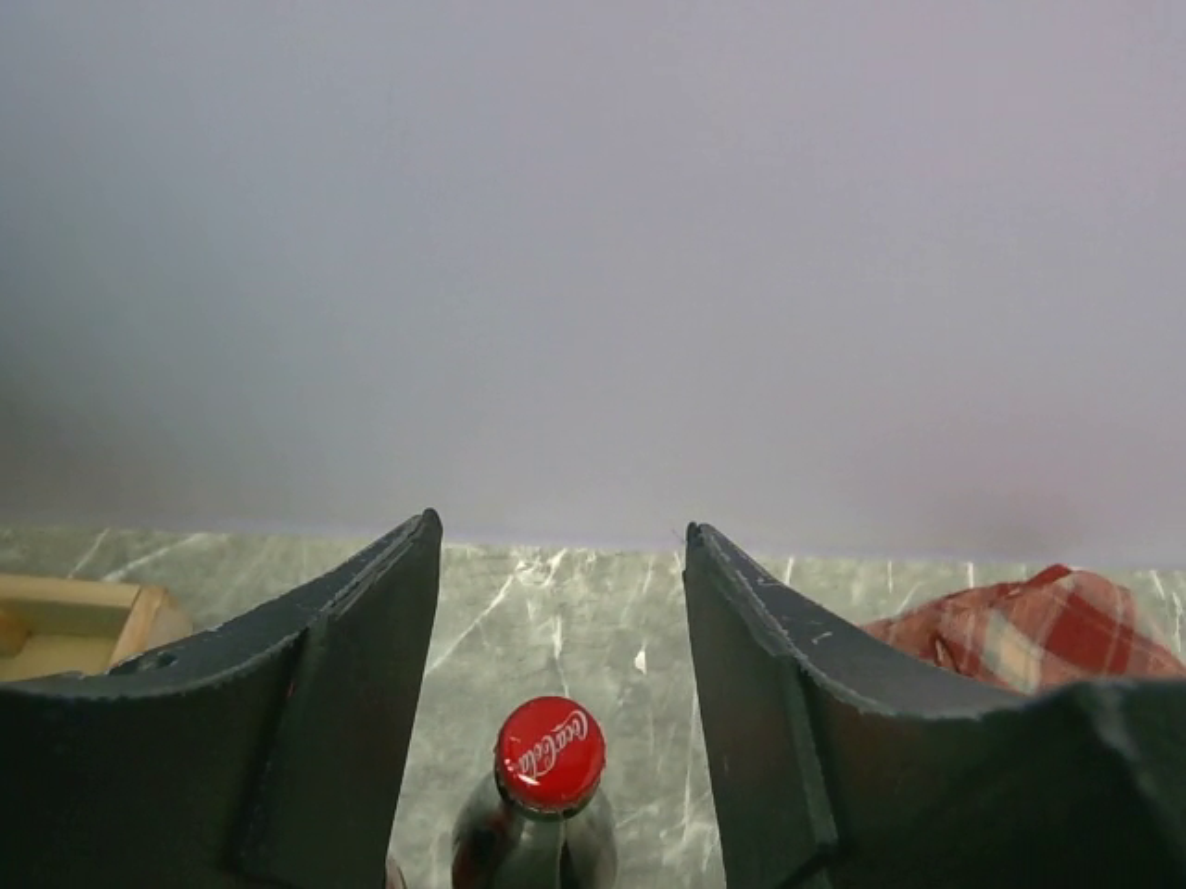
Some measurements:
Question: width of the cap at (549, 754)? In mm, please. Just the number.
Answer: 27

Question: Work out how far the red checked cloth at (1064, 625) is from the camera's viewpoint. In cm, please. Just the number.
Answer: 50

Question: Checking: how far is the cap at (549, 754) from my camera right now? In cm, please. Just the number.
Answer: 18

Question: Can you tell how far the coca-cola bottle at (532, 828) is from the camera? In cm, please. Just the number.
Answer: 20

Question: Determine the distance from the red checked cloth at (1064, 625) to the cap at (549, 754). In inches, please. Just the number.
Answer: 19

